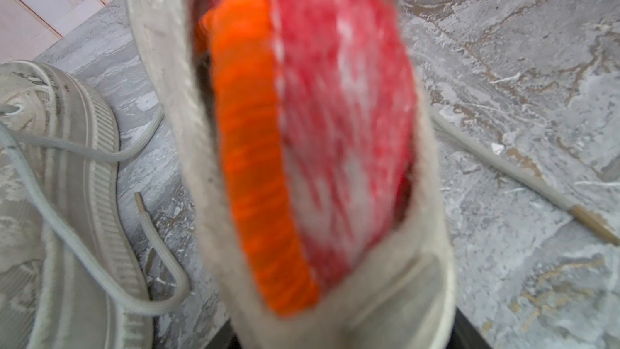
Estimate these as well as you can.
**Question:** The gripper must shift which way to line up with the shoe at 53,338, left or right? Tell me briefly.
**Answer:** Horizontally, the shoe at 53,338 is offset from the gripper to the left.

